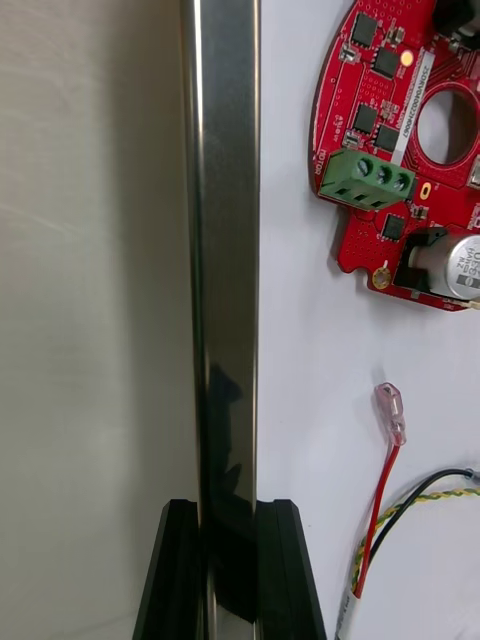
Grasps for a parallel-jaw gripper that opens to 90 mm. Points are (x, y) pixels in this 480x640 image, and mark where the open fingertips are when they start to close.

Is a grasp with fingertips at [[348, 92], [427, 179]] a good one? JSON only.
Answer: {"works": false, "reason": "slips"}

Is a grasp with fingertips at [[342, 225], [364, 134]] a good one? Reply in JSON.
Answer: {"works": true}

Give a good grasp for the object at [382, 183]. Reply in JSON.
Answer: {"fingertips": [[346, 240], [379, 124]]}

